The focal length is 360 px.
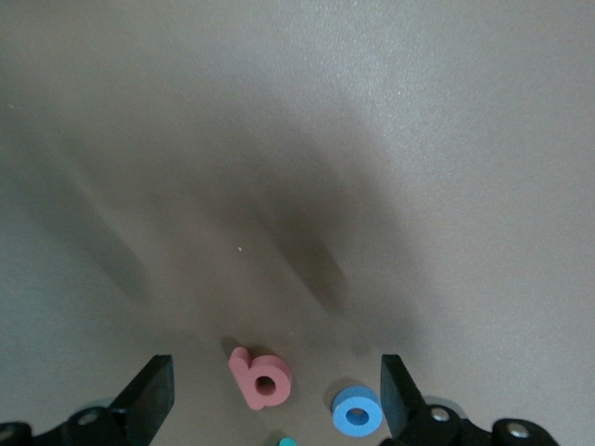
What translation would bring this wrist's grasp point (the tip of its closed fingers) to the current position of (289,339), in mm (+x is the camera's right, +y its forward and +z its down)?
(5, 14, -7)

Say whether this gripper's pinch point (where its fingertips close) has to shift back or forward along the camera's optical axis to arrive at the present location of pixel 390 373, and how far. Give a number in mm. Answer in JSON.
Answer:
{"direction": "back", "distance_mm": 31}

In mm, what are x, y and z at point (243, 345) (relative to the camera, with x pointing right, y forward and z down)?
(-29, 180, 59)

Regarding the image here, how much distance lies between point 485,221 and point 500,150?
0.030 m

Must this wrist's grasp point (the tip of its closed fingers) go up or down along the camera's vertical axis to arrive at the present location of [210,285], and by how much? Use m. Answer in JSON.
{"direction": "up", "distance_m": 0.034}

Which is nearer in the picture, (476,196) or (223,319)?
(476,196)

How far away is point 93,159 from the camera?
15.7cm

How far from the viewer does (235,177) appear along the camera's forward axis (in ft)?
0.513

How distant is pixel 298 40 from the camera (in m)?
0.140

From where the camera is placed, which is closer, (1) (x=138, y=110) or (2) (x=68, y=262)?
(1) (x=138, y=110)

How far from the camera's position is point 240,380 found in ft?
0.586

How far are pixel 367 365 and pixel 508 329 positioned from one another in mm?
69

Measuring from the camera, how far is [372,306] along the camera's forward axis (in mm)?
171

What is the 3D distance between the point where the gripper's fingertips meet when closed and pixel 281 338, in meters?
0.015

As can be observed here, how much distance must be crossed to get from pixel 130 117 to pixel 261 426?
0.168 m

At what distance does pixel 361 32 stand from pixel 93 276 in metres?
0.162

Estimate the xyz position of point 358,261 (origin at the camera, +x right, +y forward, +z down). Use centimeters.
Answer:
(2.6, 16.4, 1.6)

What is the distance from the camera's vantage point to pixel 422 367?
0.586 feet

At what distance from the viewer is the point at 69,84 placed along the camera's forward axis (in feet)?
0.488

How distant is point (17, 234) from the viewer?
0.169m

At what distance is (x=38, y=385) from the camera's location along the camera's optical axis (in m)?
0.193

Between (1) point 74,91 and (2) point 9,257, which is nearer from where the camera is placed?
(1) point 74,91

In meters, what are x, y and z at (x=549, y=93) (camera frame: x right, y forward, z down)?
(0.098, 0.141, -0.053)

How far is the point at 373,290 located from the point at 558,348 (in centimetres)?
9.5

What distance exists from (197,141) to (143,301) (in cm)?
8.3
